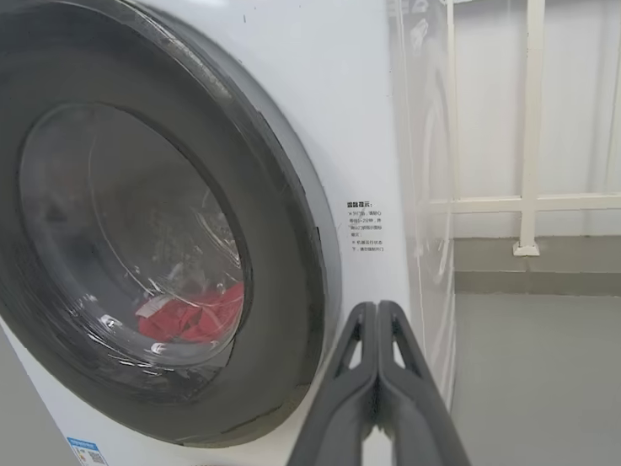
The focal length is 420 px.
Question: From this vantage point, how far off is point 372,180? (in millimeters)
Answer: Around 346 mm.

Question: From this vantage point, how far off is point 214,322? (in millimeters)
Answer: Around 537 mm.

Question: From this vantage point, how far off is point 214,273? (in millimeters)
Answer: Around 565 mm.

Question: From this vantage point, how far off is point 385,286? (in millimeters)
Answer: Around 377 mm.

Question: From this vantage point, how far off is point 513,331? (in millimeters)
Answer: Around 901 mm.

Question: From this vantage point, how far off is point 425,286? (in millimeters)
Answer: Around 447 mm.

